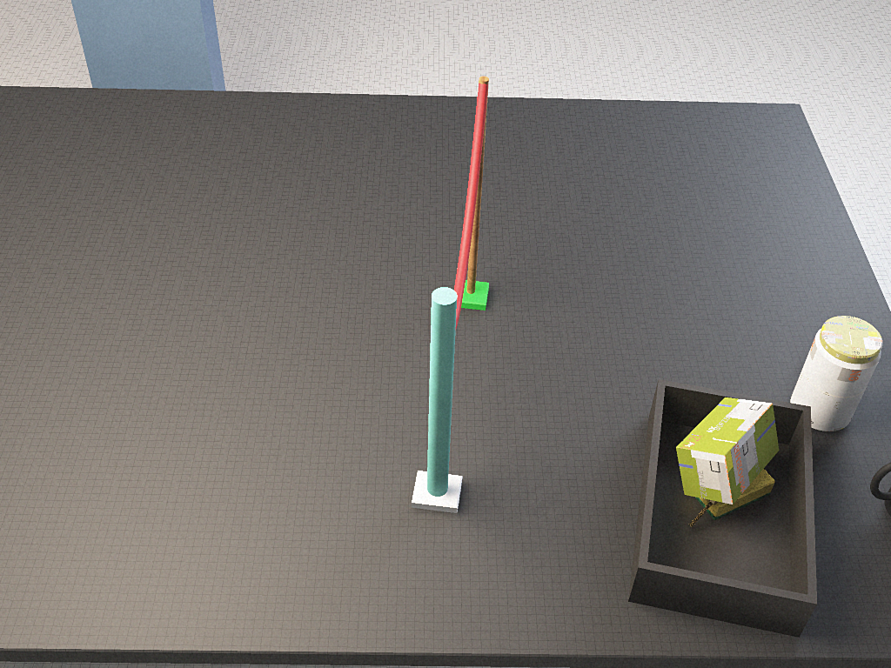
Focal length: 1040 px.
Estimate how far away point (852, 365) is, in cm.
133.8
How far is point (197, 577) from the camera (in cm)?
124.7
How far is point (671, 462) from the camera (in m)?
1.386
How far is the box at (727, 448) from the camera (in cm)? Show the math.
Real size: about 15.7 cm
Edge pixels: (687, 495), (767, 403)
Apparent size = sqrt((767 - 687)^2 + (495 - 403)^2) = 122 px
Distance from the camera = focal length * real size / apparent size = 1040 * 15.7 / 122 = 133.8 cm
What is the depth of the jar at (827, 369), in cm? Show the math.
Real size: about 8.2 cm
Edge pixels: (806, 360), (866, 386)
Apparent size = sqrt((866 - 806)^2 + (386 - 360)^2) = 65 px
Distance from the camera = focal length * real size / apparent size = 1040 * 8.2 / 65 = 131.2 cm
